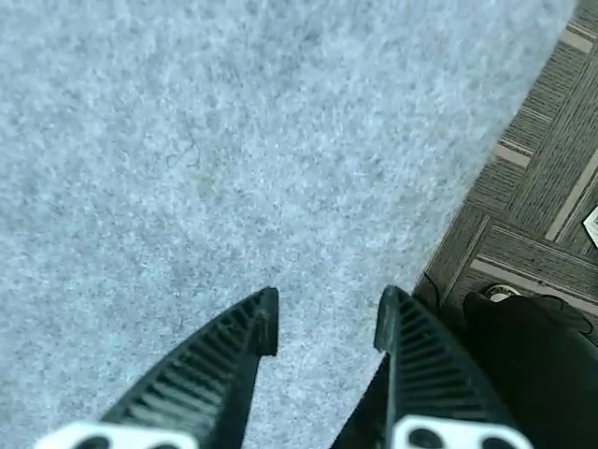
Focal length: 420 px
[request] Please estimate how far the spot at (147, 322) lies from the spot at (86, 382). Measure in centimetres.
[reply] 4.0 centimetres
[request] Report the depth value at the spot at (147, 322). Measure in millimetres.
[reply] 171 millimetres
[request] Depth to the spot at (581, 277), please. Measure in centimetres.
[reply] 105.0 centimetres
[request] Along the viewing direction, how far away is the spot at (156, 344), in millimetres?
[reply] 175 millimetres
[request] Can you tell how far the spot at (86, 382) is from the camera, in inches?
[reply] 7.1 inches
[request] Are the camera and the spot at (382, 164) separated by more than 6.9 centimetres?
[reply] yes
